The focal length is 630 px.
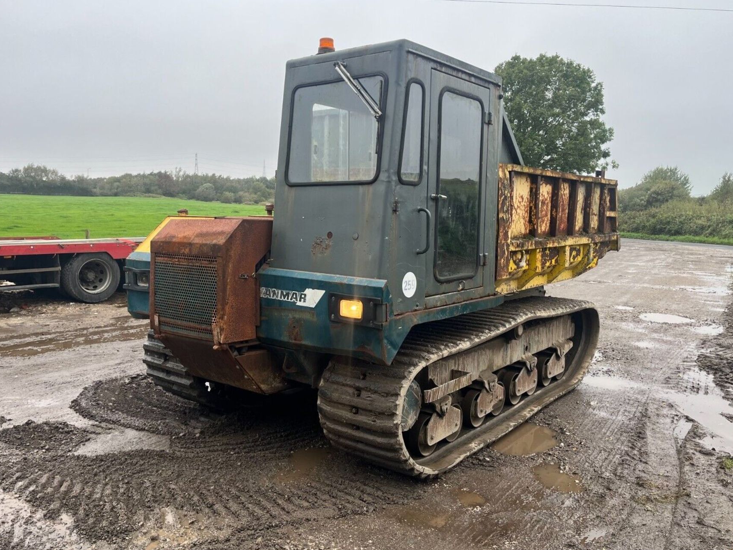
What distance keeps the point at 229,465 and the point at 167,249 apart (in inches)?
65.8

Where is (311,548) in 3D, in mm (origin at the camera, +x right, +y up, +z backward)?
(-316, -1576, -3625)

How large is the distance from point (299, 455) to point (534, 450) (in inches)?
78.6

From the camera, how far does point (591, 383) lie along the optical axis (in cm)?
753

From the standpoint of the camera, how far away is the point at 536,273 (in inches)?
239

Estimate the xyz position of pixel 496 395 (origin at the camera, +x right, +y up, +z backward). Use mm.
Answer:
(1192, -1097, -5746)

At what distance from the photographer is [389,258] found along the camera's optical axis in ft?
12.8

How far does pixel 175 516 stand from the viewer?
3931 mm

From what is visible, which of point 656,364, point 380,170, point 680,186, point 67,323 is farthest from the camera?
point 680,186

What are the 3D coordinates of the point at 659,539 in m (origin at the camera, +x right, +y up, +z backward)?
(1.80, -1.62, -3.87)

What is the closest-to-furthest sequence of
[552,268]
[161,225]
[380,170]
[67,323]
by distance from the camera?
[380,170]
[161,225]
[552,268]
[67,323]

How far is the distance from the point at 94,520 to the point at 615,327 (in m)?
9.27

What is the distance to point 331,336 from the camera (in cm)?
405

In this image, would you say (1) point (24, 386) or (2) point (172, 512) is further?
(1) point (24, 386)

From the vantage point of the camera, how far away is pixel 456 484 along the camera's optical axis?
181 inches

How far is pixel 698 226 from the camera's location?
40395mm

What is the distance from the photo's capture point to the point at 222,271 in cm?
412

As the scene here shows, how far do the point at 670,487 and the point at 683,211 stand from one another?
1690 inches

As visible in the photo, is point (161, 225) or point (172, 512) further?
point (161, 225)

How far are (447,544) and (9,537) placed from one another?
258 centimetres

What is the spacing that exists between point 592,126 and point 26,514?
32823 mm

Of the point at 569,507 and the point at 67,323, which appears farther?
the point at 67,323

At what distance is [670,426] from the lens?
5986 mm
